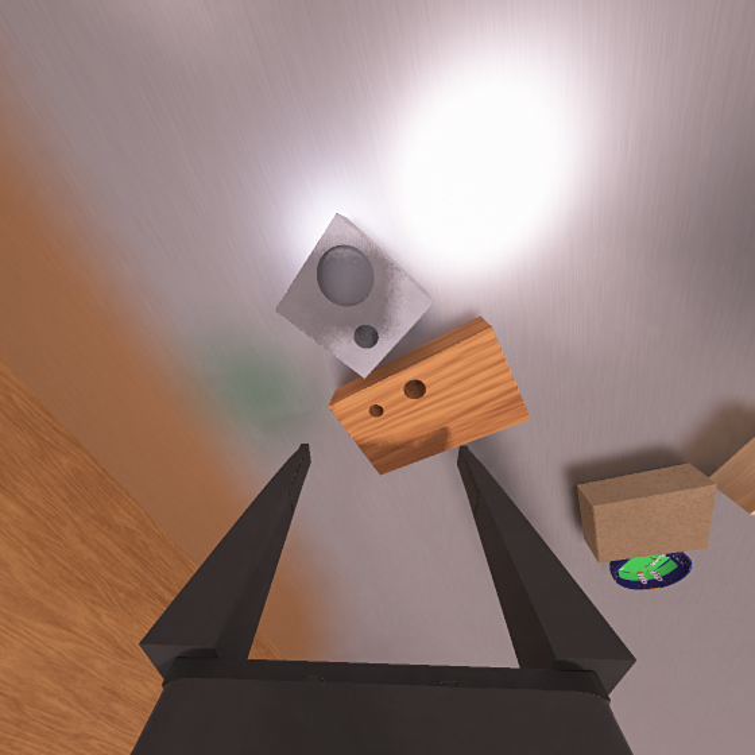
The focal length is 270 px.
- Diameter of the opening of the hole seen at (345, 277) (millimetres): 31
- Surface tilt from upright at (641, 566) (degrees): 88
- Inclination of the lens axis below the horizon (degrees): 63
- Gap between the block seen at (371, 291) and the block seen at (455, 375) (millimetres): 8
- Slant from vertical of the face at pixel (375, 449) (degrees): 90
